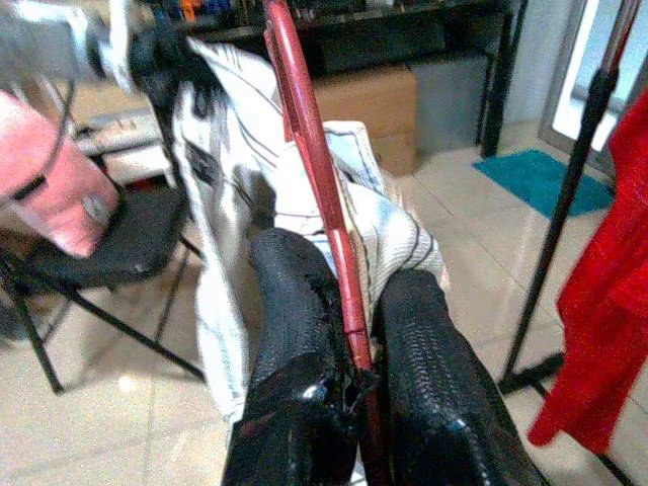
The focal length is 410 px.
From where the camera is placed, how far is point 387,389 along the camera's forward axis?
2.62 inches

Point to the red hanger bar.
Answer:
[315,172]

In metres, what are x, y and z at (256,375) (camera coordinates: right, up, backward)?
(-0.010, -0.021, -0.062)

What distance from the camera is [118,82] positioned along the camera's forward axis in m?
0.380

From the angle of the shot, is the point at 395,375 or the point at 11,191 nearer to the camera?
the point at 395,375

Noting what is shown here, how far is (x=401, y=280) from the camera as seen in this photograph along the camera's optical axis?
0.280 feet

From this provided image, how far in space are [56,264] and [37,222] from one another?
105mm

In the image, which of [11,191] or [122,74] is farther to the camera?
[11,191]

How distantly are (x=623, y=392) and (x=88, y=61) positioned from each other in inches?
29.47

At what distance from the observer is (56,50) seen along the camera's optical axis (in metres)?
0.371

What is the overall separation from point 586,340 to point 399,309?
0.620 m

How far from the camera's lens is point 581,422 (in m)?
0.615

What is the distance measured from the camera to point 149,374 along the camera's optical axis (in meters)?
1.115

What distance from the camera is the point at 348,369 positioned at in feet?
0.205

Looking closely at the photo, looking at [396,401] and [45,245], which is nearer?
[396,401]

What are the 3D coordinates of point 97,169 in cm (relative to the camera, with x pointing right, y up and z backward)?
(-55.8, 16.9, -99.5)

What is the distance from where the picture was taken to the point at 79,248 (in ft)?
3.080

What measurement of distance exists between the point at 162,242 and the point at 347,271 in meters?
0.951
